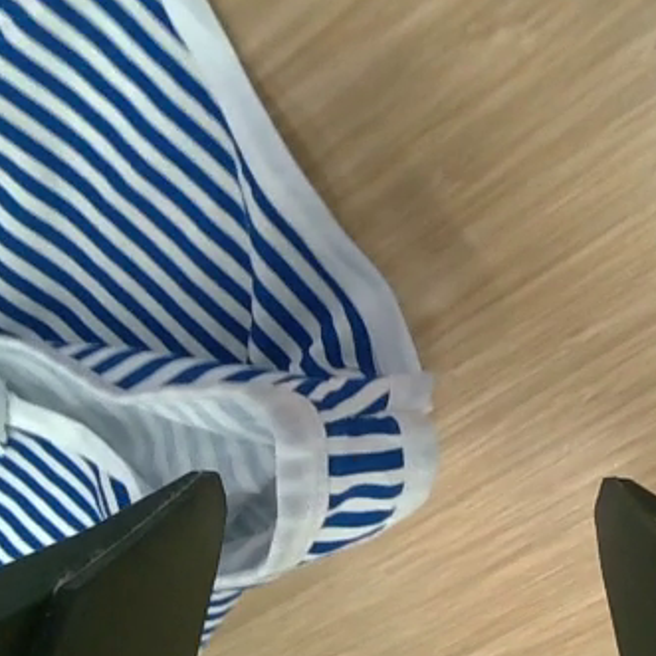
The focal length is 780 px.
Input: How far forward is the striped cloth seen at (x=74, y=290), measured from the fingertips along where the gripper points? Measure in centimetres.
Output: 10.6 cm
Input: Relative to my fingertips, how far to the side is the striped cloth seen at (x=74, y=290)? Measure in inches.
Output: 4.3 in left
